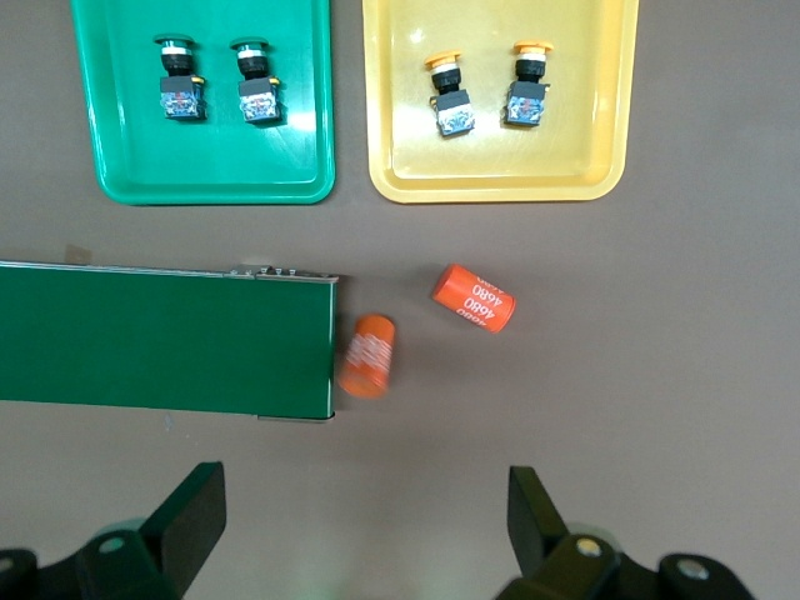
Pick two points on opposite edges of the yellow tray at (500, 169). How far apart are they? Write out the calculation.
Real size: about 26.8 cm
Opposite edges: (366, 101), (630, 101)
Apparent size = 630 - 366 = 264 px
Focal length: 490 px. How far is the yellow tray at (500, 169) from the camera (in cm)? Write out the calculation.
Distance from the camera = focal length * real size / apparent size = 490 * 26.8 / 264 = 49.7 cm
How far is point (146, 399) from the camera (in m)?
0.51
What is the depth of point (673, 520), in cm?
62.2
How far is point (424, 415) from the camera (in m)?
0.59
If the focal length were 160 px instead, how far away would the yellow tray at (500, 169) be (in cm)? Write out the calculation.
Distance from the camera = focal length * real size / apparent size = 160 * 26.8 / 264 = 16.2 cm
